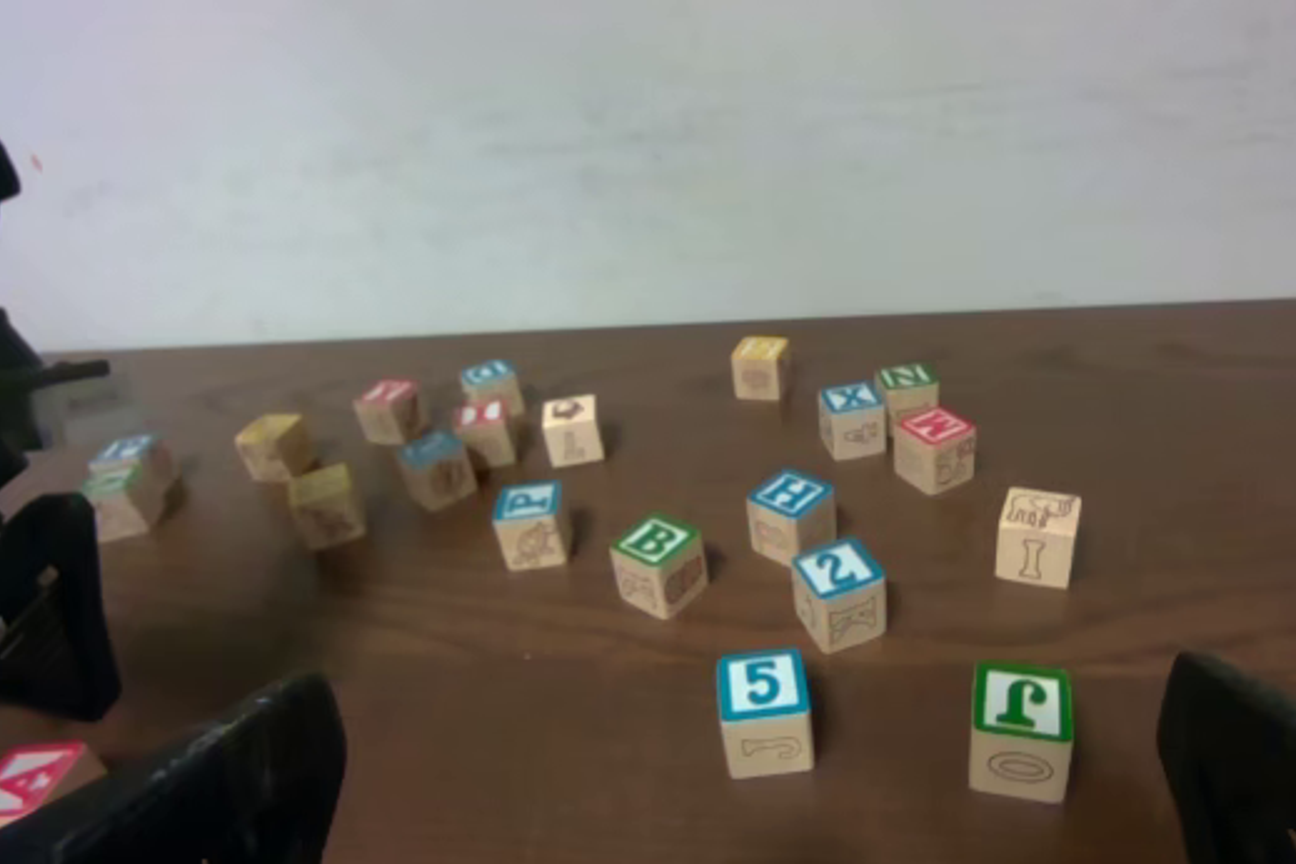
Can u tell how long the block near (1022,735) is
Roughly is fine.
0.04 m

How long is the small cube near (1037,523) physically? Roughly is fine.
0.04 m

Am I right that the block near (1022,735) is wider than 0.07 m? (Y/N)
N

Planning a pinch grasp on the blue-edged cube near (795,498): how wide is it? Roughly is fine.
0.04 m

